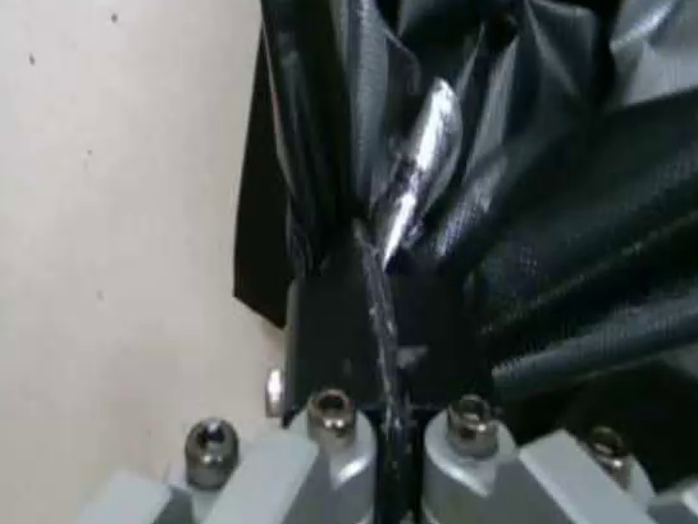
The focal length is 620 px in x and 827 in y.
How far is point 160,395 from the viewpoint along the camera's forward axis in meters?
0.367

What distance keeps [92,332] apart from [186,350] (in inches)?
2.97

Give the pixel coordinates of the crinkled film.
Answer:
(529, 188)

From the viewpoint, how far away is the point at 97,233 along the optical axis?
34.9 centimetres

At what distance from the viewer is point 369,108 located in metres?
0.131

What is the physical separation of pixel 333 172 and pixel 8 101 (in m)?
0.299

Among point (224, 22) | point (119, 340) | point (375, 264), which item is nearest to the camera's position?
point (375, 264)

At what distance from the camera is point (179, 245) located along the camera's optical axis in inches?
12.71

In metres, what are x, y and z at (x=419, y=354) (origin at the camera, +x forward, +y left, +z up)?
(0.113, -0.013, -0.012)

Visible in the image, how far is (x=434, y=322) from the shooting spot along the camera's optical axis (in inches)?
4.66

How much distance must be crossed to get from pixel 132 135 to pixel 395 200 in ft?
0.726

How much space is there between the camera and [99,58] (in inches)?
12.12

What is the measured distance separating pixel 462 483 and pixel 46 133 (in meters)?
0.323

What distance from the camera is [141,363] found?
1.202 ft

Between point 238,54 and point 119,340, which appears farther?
point 119,340

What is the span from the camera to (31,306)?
1.317 ft

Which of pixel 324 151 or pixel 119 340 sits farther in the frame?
pixel 119 340

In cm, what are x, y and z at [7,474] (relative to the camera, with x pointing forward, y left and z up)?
(48.0, 26.7, -12.5)
